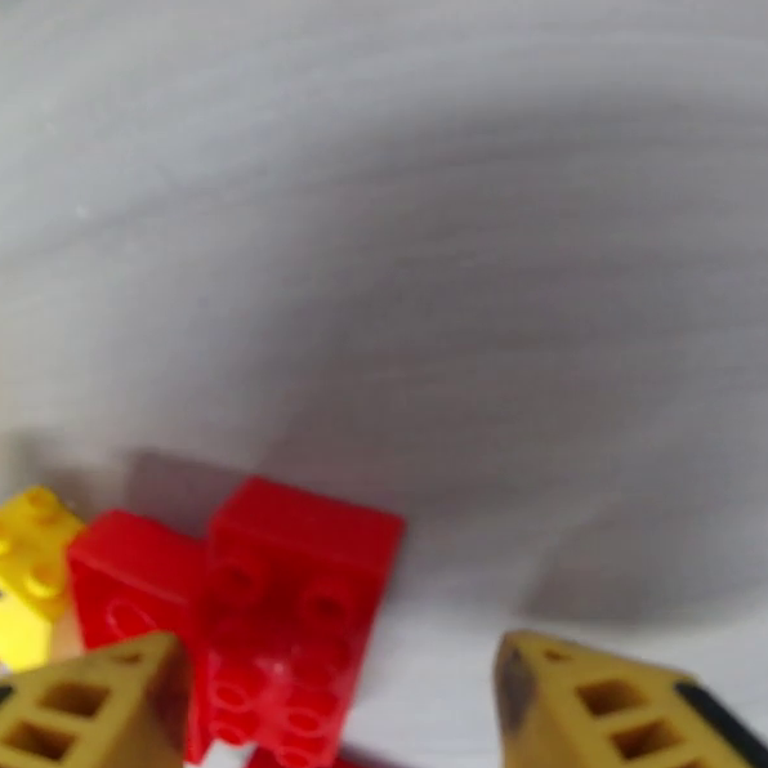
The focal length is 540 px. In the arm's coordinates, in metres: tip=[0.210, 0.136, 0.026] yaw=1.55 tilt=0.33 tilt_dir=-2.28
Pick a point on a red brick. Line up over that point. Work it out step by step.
Red brick: pixel (295, 580)
Where the gripper would land: (359, 664)
Offset right in the picture: about -0.009 m
Offset up in the picture: about 0.021 m
Picture right, in the arm's axes = (cos(yaw), sin(yaw)) = (cos(1.55), sin(1.55)) = (0.021, 1.000)
Picture up, in the arm's axes = (-sin(yaw), cos(yaw)) = (-1.000, 0.021)
Move = offset right * picture right + offset up * picture up = -0.009 * (0.021, 1.000) + 0.021 * (-1.000, 0.021) = (-0.021, -0.009) m
New position = tip + move = (0.210, 0.136) + (-0.021, -0.009) = (0.189, 0.127) m
Length of the move = sqrt((-0.021)^2 + (-0.009)^2) = 0.023 m
Lined up already (within 0.02 m)? 0.023 >= 0.02, so no
